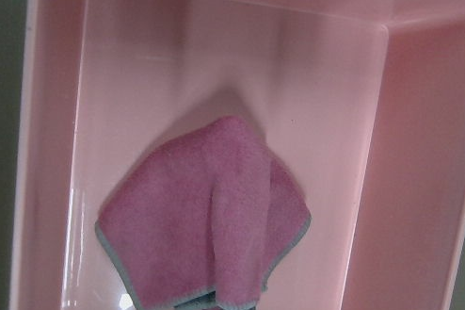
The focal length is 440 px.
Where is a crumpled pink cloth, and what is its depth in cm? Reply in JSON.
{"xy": [210, 220], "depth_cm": 29.4}
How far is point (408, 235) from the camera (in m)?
0.29
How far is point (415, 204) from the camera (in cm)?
29.1
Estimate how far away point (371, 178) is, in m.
0.34
